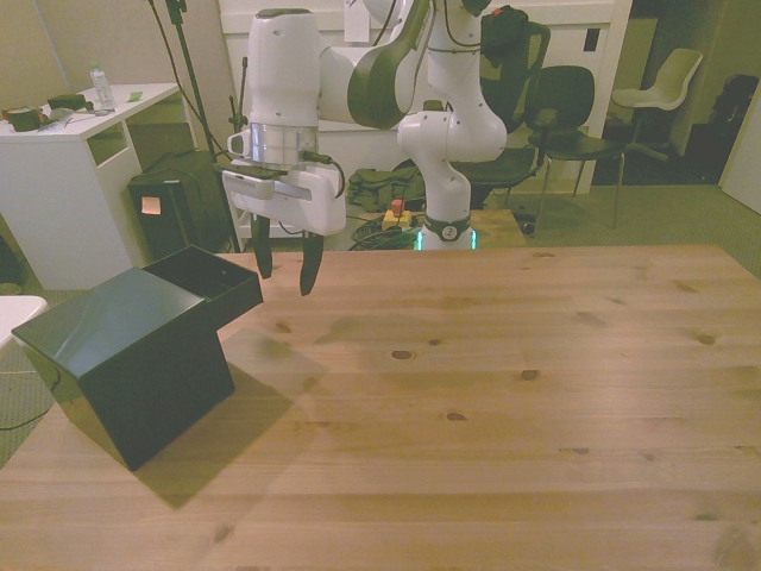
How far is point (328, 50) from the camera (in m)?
0.596
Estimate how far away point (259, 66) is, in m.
0.530
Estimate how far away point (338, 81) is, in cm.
57.8
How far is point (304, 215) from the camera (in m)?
0.581
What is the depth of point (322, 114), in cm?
62.5
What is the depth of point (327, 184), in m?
0.548
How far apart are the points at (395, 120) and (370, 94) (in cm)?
5.3
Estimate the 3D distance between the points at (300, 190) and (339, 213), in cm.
5.9
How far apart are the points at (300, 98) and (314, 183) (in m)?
0.101
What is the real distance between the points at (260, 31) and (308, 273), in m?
0.290
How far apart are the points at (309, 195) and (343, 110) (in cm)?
12.5
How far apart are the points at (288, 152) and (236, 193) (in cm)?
13.9
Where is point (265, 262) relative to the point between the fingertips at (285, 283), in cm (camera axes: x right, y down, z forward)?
-3.2, -3.2, 1.2
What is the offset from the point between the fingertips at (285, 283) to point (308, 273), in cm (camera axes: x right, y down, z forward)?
4.0, -1.4, -4.5
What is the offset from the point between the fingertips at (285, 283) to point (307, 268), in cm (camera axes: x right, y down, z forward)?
3.9, -2.0, -5.1
